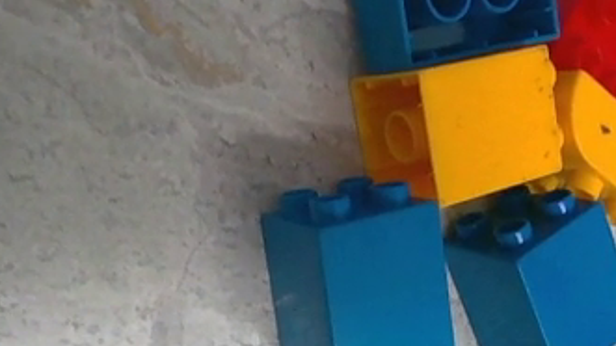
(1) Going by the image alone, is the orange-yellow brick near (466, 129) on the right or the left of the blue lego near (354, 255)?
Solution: right
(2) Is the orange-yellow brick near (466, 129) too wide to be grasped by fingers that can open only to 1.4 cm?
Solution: yes
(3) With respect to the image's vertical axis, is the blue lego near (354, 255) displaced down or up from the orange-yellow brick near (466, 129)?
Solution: down
